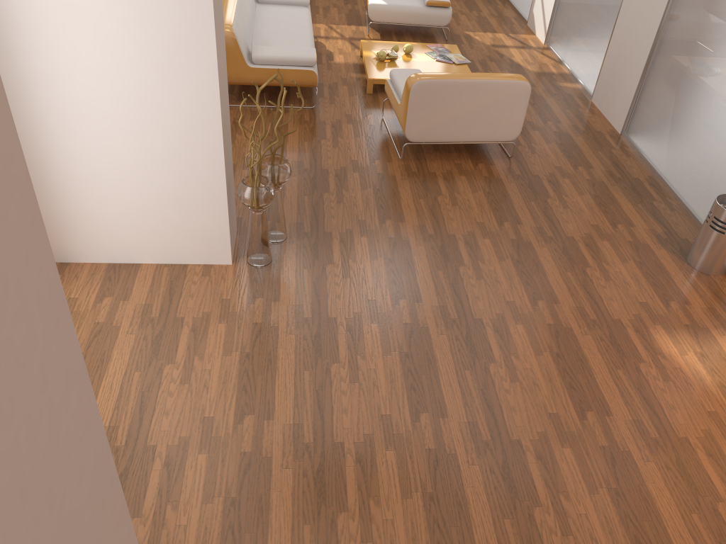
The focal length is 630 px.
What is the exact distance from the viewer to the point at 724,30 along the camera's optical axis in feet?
13.6

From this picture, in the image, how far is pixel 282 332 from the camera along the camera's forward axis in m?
3.27

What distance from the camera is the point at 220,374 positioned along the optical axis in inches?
119

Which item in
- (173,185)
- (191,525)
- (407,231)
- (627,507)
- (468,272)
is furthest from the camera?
(407,231)

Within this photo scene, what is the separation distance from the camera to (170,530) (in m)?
2.39

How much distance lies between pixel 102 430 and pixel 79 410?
0.15 meters

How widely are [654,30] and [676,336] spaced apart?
2.76 meters

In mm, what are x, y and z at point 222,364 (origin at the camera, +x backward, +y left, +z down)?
(-3065, 683, 451)

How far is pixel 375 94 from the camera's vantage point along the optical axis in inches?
226

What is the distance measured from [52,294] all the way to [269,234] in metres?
2.84

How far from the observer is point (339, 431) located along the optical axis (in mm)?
2804

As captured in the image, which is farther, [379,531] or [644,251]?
[644,251]

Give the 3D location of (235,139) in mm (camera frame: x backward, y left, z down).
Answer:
(-4866, 990, -1023)

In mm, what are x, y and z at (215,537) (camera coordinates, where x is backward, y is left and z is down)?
(-2385, 558, 1007)

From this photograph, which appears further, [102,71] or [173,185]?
[173,185]

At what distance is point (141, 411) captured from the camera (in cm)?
281

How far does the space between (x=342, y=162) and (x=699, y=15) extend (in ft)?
8.93

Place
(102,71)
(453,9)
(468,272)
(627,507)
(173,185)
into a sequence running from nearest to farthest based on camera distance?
(627,507)
(102,71)
(173,185)
(468,272)
(453,9)

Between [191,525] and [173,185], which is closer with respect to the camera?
[191,525]

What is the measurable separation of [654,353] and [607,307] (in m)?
0.38

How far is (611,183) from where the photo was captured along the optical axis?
15.6 feet

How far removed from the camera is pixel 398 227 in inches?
161

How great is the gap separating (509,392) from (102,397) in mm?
1906
